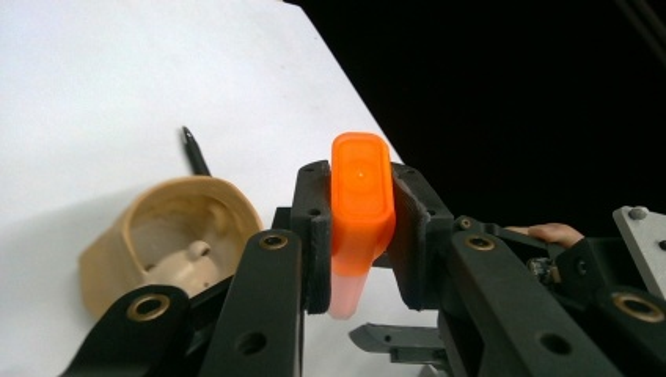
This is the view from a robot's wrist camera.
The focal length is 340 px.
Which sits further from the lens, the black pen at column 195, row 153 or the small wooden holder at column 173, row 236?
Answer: the black pen
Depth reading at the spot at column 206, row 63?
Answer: 34.8 centimeters
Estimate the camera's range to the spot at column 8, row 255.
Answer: 18.5 centimeters
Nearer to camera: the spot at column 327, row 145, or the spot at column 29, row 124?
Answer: the spot at column 29, row 124
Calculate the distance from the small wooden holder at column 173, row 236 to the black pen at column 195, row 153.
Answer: 7.9 centimeters
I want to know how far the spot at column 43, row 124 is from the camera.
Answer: 22.5 centimeters
